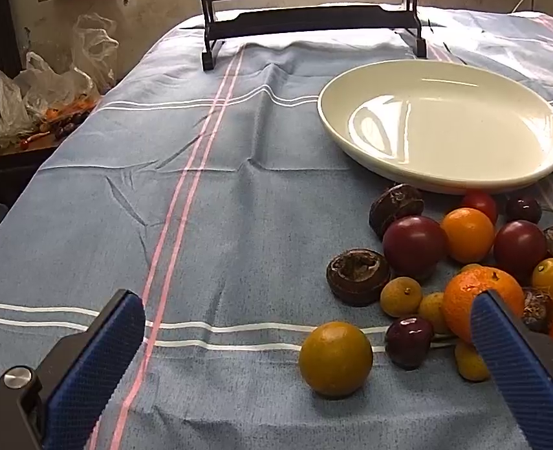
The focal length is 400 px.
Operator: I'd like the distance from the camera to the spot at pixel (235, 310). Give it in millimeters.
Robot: 247 millimetres
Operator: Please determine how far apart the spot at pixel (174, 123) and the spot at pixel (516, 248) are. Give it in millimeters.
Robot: 369 millimetres
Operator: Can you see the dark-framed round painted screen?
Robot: nope
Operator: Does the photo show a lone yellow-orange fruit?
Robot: yep
